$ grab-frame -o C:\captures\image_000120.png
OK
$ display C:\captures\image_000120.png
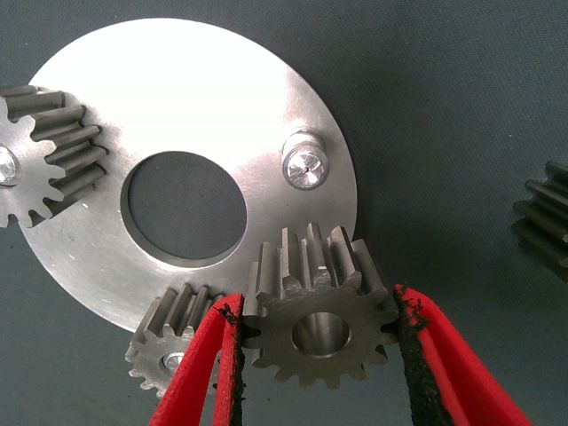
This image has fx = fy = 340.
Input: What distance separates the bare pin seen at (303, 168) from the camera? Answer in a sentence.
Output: The depth of the bare pin seen at (303, 168) is 10.5 cm.
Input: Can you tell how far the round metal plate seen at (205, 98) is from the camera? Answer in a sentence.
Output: The image puts the round metal plate seen at (205, 98) at a depth of 11.8 cm.
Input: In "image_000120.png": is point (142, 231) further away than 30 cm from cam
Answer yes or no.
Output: No.
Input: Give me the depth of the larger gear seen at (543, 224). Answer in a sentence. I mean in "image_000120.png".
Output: Along the camera's viewing axis, the larger gear seen at (543, 224) is 12.9 cm out.
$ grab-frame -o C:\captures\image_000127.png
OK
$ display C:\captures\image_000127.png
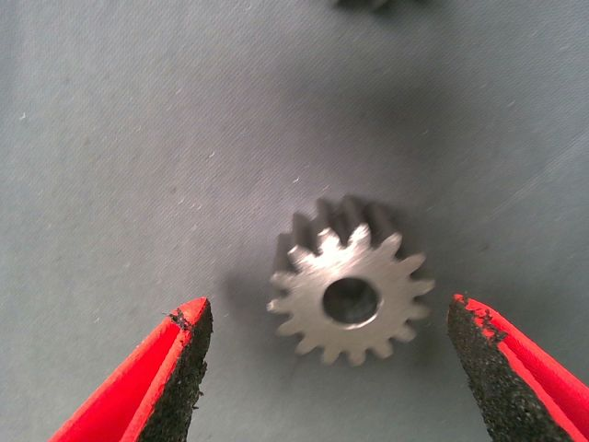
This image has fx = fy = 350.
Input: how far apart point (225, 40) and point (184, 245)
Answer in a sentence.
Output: The actual distance between point (225, 40) and point (184, 245) is close to 6.2 cm.
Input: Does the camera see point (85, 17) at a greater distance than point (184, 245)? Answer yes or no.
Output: No.
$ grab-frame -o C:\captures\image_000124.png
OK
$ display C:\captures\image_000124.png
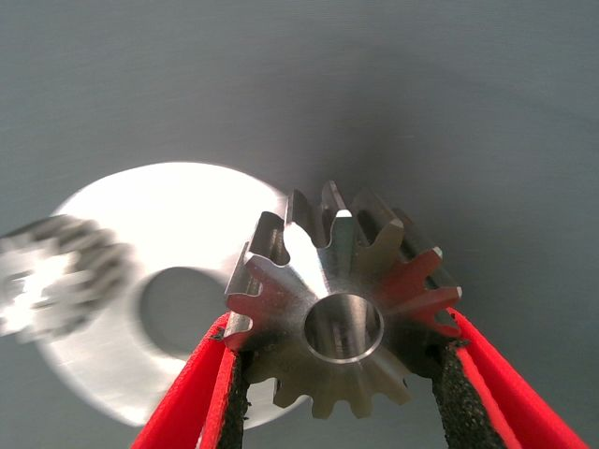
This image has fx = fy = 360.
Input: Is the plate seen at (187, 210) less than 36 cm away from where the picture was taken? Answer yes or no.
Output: Yes.
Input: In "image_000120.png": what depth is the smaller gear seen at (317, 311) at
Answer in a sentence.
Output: The camera's distance to the smaller gear seen at (317, 311) comes out to 8.3 cm.
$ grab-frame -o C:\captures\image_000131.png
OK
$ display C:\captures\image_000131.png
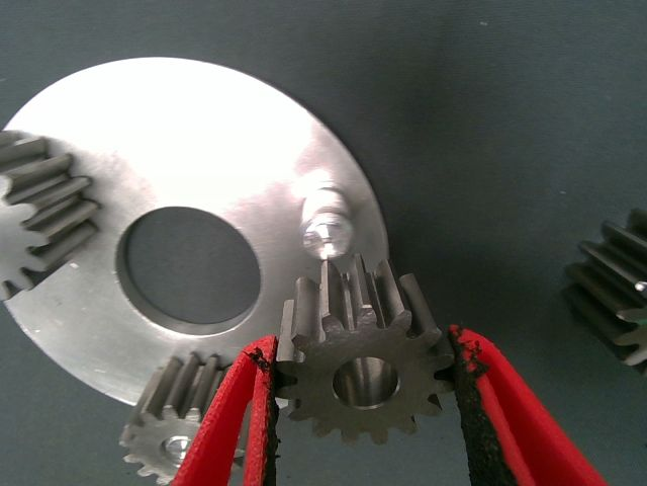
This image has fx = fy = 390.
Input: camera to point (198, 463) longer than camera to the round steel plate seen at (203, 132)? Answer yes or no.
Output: No.
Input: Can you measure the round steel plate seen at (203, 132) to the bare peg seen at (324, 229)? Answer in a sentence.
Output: distance from the round steel plate seen at (203, 132) to the bare peg seen at (324, 229) is roughly 4.6 cm
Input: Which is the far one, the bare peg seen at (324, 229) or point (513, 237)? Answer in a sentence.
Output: Ranking the bare peg seen at (324, 229) and point (513, 237) by depth, the farther comes out as point (513, 237).
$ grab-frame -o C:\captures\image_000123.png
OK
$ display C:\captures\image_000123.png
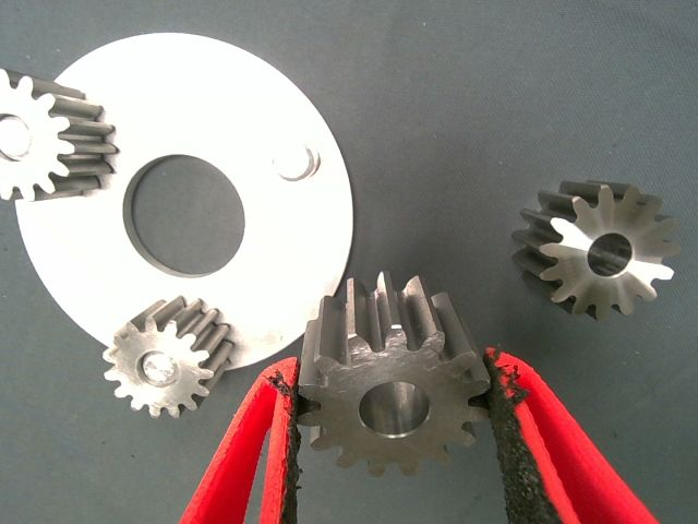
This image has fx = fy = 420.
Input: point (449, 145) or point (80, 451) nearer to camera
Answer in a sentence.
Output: Of point (449, 145) and point (80, 451), the shallower in depth is point (449, 145).
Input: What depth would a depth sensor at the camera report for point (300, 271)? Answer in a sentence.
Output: The camera is separated from point (300, 271) by 17.7 cm.
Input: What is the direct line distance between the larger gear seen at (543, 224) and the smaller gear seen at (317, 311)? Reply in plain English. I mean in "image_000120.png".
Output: Straight-line distance, the larger gear seen at (543, 224) to the smaller gear seen at (317, 311): 10.3 cm.
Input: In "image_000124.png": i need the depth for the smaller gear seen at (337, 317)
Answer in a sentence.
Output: The range from the camera to the smaller gear seen at (337, 317) is 7.6 cm.
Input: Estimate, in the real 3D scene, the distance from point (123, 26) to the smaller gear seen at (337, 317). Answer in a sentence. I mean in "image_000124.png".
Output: A string stretched from point (123, 26) to the smaller gear seen at (337, 317) would measure 13.4 cm.
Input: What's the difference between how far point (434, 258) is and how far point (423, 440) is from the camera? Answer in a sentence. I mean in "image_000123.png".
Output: The extra depth of point (434, 258) over point (423, 440) is 9.3 cm.
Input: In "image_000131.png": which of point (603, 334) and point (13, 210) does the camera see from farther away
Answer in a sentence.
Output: From the camera's viewpoint, the farther of point (603, 334) and point (13, 210) is point (603, 334).
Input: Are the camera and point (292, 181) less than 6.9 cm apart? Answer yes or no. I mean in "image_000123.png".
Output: No.
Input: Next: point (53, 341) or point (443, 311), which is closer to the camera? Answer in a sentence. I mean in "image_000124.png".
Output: Between point (53, 341) and point (443, 311), the one closer to the camera is point (443, 311).
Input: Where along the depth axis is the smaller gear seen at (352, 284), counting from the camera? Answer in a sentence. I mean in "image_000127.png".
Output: Measured from the camera, the smaller gear seen at (352, 284) is 10.6 cm away.
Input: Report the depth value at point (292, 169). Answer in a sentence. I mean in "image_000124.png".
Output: The camera's distance to point (292, 169) comes out to 15.2 cm.
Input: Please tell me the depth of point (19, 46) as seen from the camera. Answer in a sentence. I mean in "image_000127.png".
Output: Point (19, 46) has a depth from the camera of 9.3 cm.
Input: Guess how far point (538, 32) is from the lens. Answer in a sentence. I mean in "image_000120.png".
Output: Looking through the camera, point (538, 32) is about 11.7 cm away.
